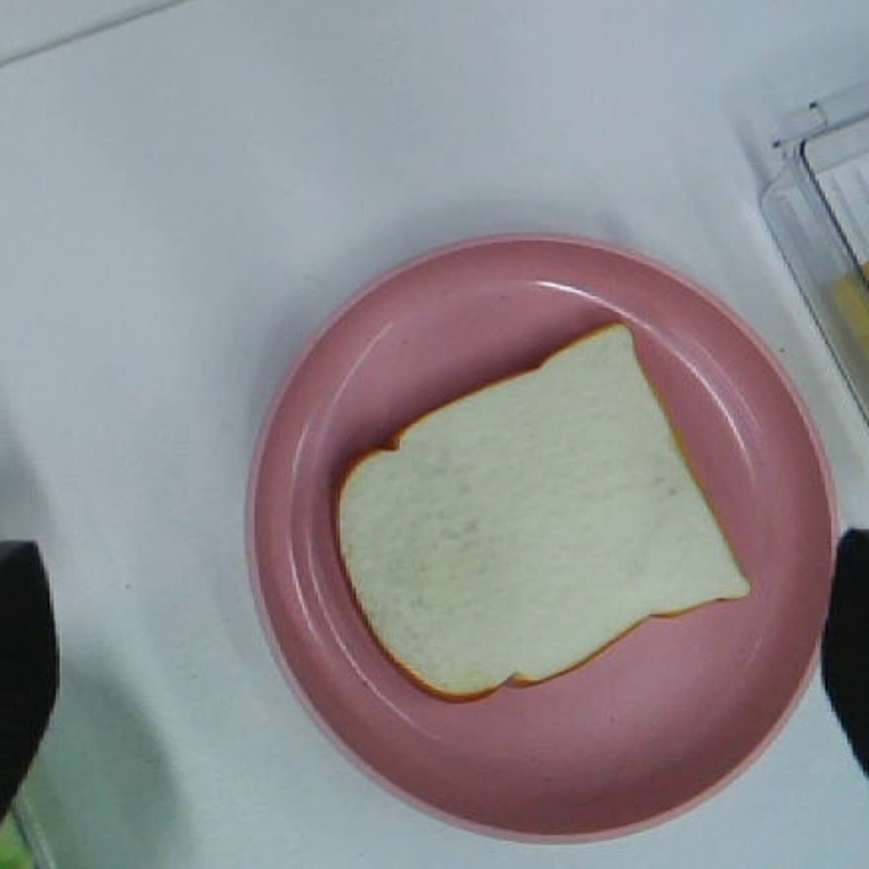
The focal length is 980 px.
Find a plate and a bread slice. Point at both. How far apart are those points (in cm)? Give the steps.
Plate: pixel (595, 750), depth ~ 35.4 cm
Bread slice: pixel (533, 520), depth ~ 34.6 cm
Difference across the image ~ 8.7 cm
Depth difference = 35.4 - 34.6 = 0.8 cm
Total distance = sqrt(difference across the image**2 + depth difference**2) = sqrt(8.7**2 + 0.8**2) = 8.7 cm
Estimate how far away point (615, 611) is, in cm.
34.3
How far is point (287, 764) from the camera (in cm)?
35.2
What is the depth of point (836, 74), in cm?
41.4
